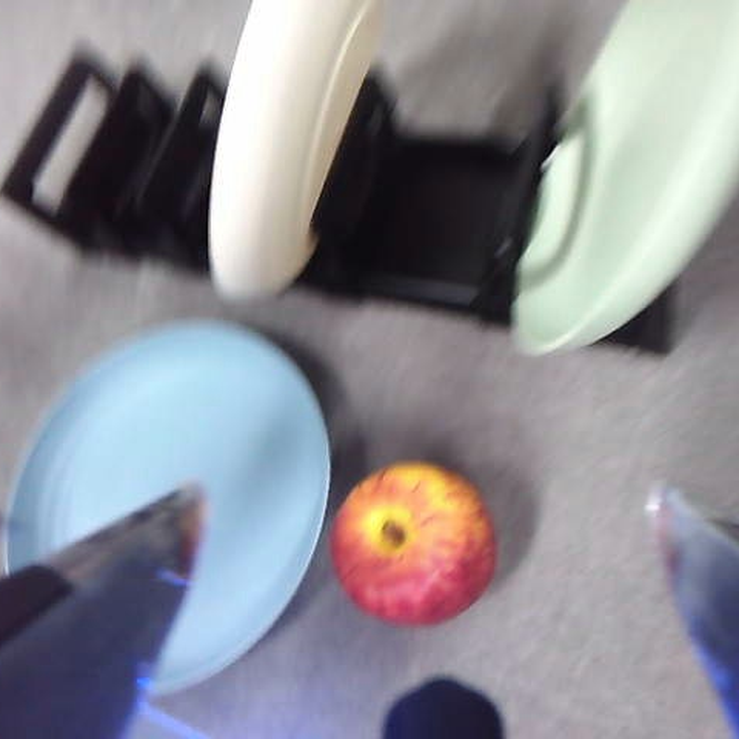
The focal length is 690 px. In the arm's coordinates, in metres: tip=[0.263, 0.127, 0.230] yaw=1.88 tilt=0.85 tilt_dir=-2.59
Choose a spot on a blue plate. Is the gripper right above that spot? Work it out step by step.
Blue plate: at (202, 404)
Going straight down, the gripper lands at: (547, 619)
Offset right in the image: about -0.196 m
Offset up in the image: about 0.122 m
Image right, in the arm's axes = (cos(yaw), sin(yaw)) = (cos(1.88), sin(1.88)) = (-0.304, 0.953)
Image up, in the arm's axes = (-sin(yaw), cos(yaw)) = (-0.953, -0.304)
Move = offset right * image right + offset up * image up = -0.196 * (-0.304, 0.953) + 0.122 * (-0.953, -0.304) = (-0.057, -0.224) m
New position = tip + move = (0.263, 0.127) + (-0.057, -0.224) = (0.206, -0.097) m
Length of the move = sqrt((-0.057)^2 + (-0.224)^2) = 0.231 m
Lined up (within 0.02 m)? 0.231 >= 0.02, so no
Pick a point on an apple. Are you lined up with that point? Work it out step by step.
Apple: at (411, 531)
Going straight down, the gripper lands at: (547, 619)
Offset right in the image: about -0.049 m
Offset up in the image: about 0.028 m
Image right, in the arm's axes = (cos(yaw), sin(yaw)) = (cos(1.88), sin(1.88)) = (-0.304, 0.953)
Image up, in the arm's axes = (-sin(yaw), cos(yaw)) = (-0.953, -0.304)
Move = offset right * image right + offset up * image up = -0.049 * (-0.304, 0.953) + 0.028 * (-0.953, -0.304) = (-0.012, -0.055) m
New position = tip + move = (0.263, 0.127) + (-0.012, -0.055) = (0.251, 0.072) m
Length of the move = sqrt((-0.012)^2 + (-0.055)^2) = 0.056 m
Lined up (within 0.02 m)? 0.056 >= 0.02, so no
